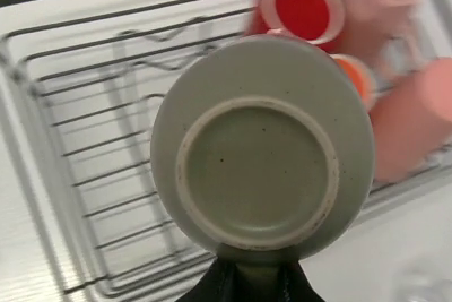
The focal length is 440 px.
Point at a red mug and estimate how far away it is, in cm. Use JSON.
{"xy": [296, 6], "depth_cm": 39.1}
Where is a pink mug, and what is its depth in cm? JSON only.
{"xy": [436, 100], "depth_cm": 35.5}
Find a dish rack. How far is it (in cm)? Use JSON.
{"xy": [83, 58], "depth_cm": 43.9}
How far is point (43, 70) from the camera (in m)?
0.427
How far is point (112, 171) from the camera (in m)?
0.424
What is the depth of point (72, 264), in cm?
40.2
